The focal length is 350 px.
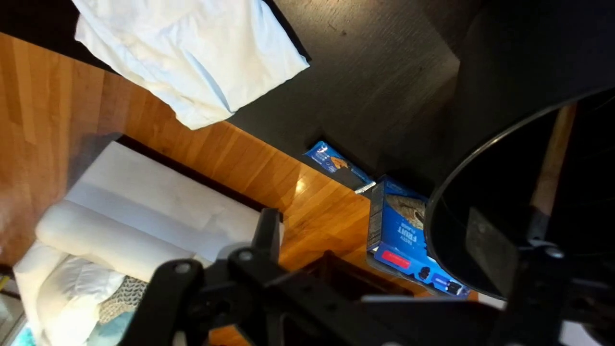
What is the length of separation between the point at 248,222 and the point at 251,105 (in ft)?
4.59

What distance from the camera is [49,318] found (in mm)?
1552

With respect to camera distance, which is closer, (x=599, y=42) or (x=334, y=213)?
(x=599, y=42)

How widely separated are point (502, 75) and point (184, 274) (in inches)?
9.48

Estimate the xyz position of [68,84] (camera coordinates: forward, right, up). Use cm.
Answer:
(162.8, -111.1, 42.2)

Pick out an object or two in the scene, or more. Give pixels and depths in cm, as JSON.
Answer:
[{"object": "wooden spoon", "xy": [556, 158], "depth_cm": 34.7}]

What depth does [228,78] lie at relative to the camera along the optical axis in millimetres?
519

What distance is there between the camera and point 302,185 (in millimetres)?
1911

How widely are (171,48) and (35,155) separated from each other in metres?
2.18

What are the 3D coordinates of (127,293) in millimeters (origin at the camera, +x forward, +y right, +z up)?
(1620, -838, -541)

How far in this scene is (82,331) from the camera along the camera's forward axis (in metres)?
1.71

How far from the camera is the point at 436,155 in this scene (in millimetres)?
603

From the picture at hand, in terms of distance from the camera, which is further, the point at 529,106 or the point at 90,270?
the point at 90,270

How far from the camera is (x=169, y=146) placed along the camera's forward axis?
6.040ft

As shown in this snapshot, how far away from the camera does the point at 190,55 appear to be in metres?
0.49

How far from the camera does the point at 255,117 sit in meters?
0.60

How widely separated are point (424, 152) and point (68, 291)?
157.5 centimetres

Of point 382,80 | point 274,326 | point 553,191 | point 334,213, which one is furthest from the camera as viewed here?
point 334,213
